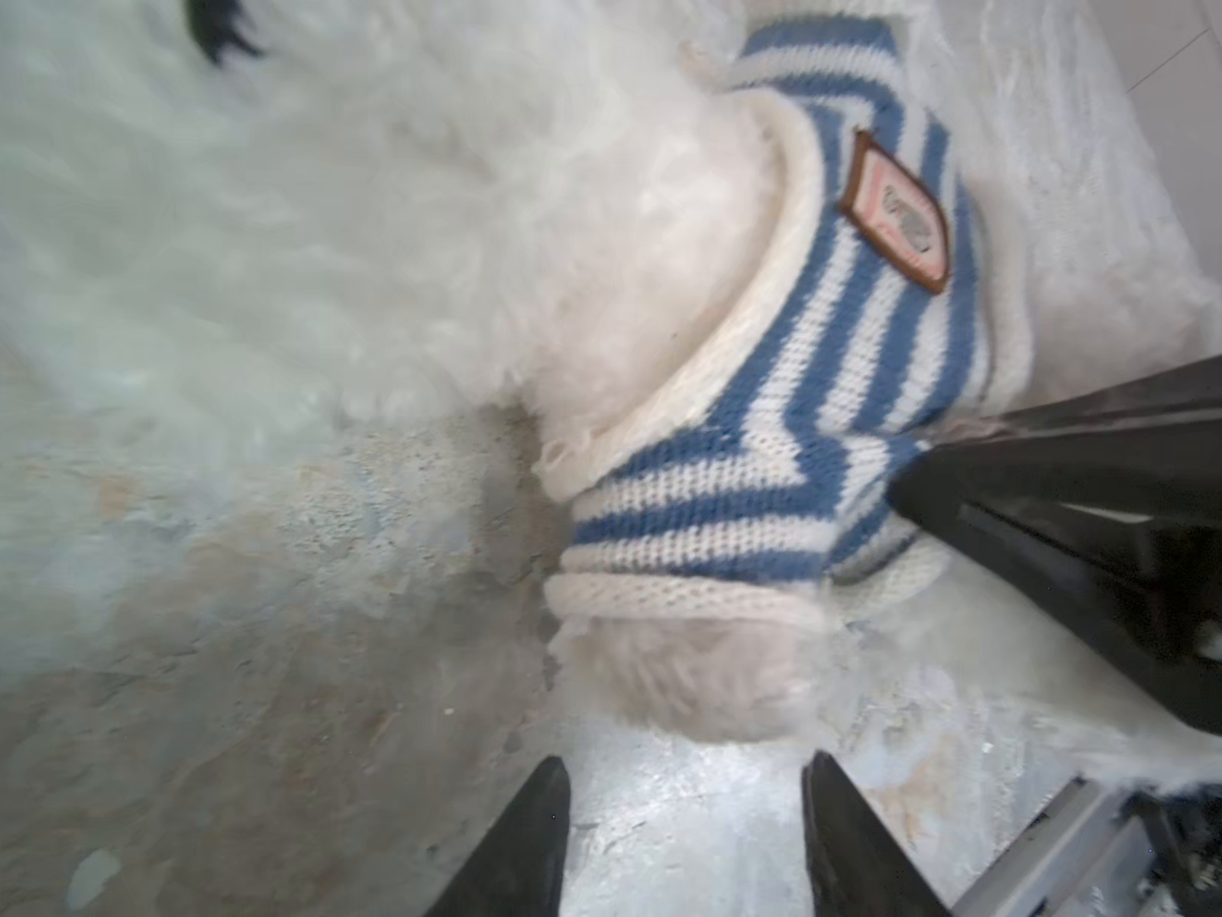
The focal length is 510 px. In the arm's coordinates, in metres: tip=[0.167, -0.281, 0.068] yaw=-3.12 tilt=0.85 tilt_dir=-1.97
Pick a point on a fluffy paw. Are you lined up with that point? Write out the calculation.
Fluffy paw: pixel (691, 684)
Spot straight below the gripper: (587, 738)
Offset right in the picture ≈ -0.001 m
Offset up in the picture ≈ 0.016 m
Picture right, in the arm's axes = (cos(yaw), sin(yaw)) = (cos(-3.12), sin(-3.12)) = (-1.000, -0.022)
Picture up, in the arm's axes = (-sin(yaw), cos(yaw)) = (0.022, -1.000)
Move = offset right · picture right + offset up · picture up = -0.001 · (-1.000, -0.022) + 0.016 · (0.022, -1.000) = (0.001, -0.016) m
New position = tip + move = (0.167, -0.281) + (0.001, -0.016) = (0.168, -0.297) m
Length of the move = √(0.001² + (-0.016)²) = 0.016 m
Lined up (within 0.02 m)? 0.016 < 0.02, so yes
